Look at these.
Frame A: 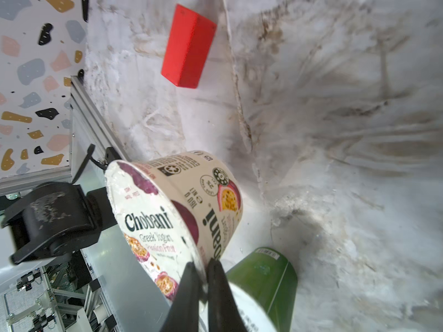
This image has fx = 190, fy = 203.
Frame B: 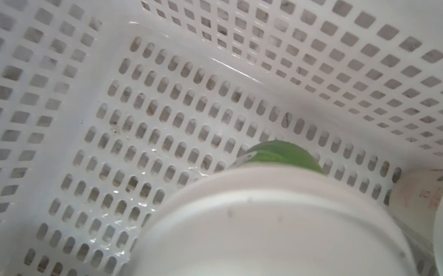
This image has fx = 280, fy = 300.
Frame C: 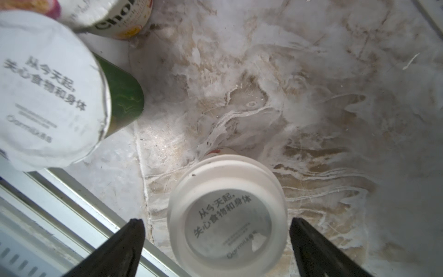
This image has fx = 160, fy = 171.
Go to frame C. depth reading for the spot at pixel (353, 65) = 142 millimeters
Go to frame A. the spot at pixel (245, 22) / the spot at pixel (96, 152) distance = 382 millimeters
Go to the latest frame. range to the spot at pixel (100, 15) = 80 millimeters
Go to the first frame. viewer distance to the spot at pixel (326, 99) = 138 millimeters
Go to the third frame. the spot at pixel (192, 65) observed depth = 140 millimeters
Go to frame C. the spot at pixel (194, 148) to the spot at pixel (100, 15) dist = 108 millimeters
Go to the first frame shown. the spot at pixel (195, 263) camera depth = 81 millimeters
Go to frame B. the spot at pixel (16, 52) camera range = 150 millimeters
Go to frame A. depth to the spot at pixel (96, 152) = 386 millimeters
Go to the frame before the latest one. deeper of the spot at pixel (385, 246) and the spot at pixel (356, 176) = the spot at pixel (356, 176)
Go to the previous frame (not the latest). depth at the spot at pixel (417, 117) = 138 millimeters
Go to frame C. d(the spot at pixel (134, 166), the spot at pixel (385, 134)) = 256 millimeters
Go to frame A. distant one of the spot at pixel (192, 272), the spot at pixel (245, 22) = the spot at pixel (245, 22)
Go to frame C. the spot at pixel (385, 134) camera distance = 156 millimeters
